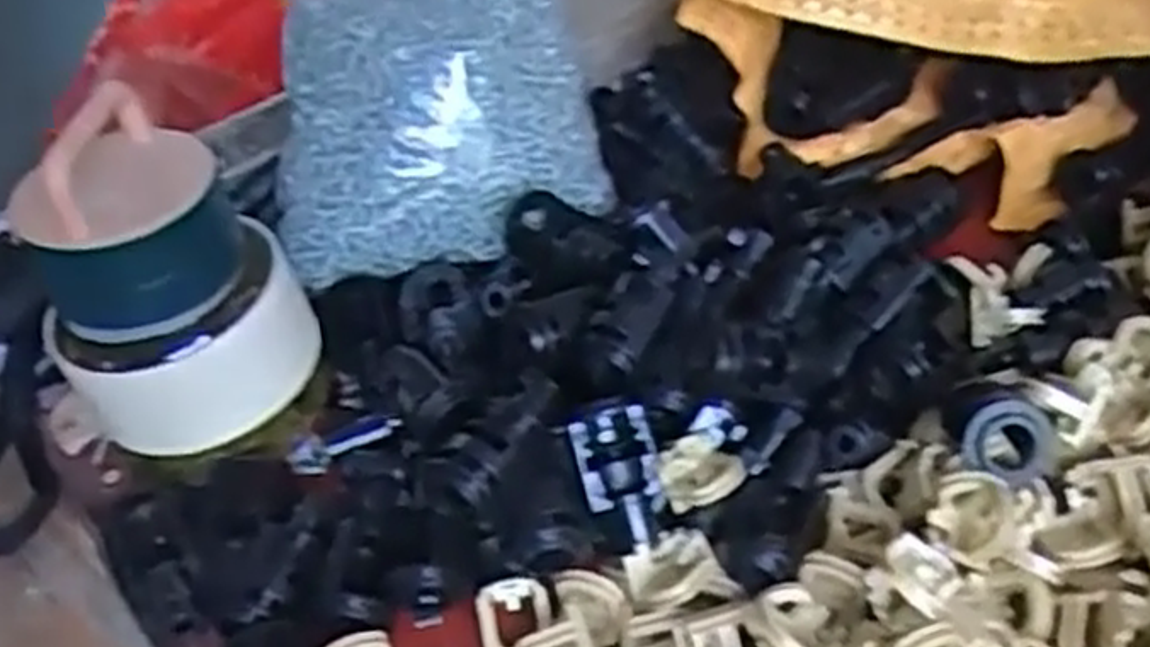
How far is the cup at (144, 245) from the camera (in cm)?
40.4
